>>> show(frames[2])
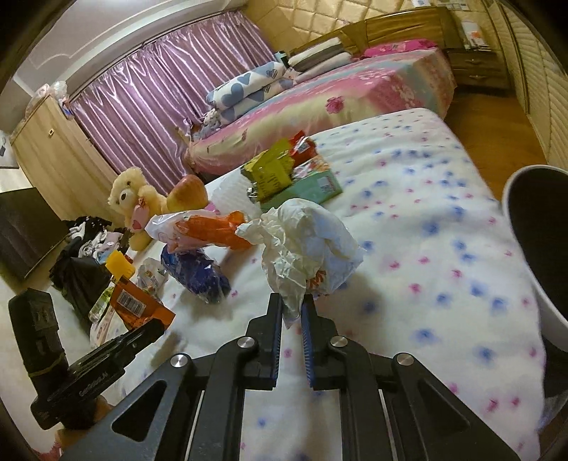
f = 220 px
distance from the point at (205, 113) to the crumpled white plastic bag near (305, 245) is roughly 2.795 m
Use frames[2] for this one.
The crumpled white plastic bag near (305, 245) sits 0.112 m from the camera.
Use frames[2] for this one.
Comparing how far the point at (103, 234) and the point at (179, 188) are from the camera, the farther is the point at (103, 234).
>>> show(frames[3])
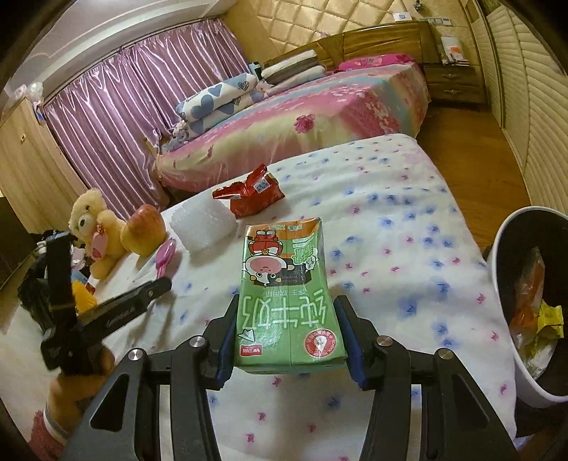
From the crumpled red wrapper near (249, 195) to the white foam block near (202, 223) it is 0.068 m.
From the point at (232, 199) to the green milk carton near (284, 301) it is 0.200 m.
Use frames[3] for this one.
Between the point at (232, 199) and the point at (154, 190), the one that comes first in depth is the point at (232, 199).
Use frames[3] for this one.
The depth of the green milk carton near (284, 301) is 0.096 m.
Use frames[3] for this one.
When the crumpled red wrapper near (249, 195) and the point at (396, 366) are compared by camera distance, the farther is the crumpled red wrapper near (249, 195).
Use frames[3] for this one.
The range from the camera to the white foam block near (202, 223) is 0.251 m.
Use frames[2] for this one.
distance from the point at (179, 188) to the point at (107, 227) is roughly 1.471 m
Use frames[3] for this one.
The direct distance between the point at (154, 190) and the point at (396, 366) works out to 2.596 m.
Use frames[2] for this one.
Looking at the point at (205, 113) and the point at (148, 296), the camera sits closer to the point at (148, 296).
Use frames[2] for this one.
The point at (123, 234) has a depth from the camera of 1.208 m.
